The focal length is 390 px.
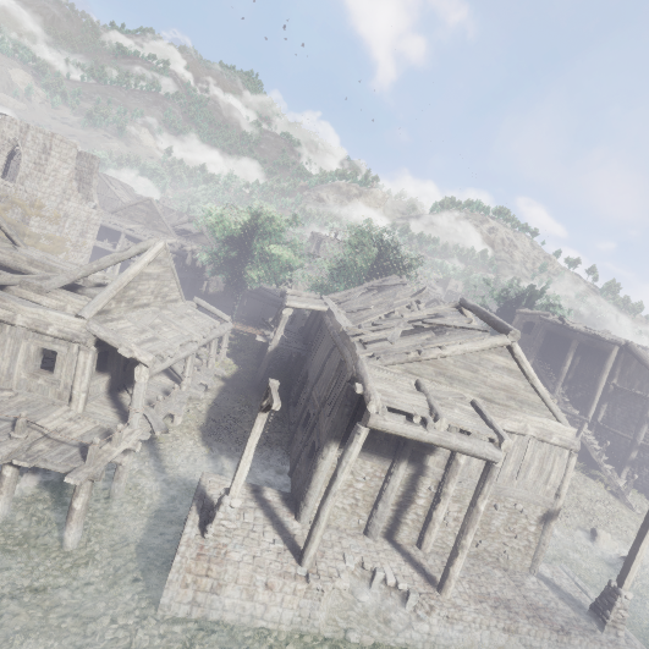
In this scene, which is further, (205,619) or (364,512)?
(364,512)

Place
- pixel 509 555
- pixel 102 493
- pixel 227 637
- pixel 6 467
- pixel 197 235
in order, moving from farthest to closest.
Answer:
pixel 197 235 > pixel 509 555 > pixel 102 493 > pixel 6 467 > pixel 227 637

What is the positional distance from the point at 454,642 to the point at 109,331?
14625 mm

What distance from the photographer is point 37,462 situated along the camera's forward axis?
1116 centimetres

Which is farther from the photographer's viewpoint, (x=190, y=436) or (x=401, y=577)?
(x=190, y=436)

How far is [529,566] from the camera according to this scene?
1564cm

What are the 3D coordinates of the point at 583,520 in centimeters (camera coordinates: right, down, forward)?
(1413, 1062, 2139)

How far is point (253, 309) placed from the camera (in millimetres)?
43272

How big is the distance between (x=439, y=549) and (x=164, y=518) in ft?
32.7

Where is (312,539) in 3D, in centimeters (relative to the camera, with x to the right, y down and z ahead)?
(-33, 619, 1154)

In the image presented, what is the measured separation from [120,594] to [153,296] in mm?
11332

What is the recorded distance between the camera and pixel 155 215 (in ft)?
136

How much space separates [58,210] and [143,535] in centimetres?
2589

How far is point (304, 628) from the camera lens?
11.3m

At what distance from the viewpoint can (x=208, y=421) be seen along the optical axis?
1946 cm

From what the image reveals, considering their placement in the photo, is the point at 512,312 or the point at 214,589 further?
the point at 512,312

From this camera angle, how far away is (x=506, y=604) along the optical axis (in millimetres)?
13287

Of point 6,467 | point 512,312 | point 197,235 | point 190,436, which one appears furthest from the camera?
point 197,235

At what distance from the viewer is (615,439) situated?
2627 centimetres

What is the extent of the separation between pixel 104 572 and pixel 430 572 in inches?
396

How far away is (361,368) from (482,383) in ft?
15.5

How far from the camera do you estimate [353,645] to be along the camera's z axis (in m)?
11.3

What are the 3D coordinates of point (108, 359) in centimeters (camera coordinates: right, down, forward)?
(-818, 132, 1508)
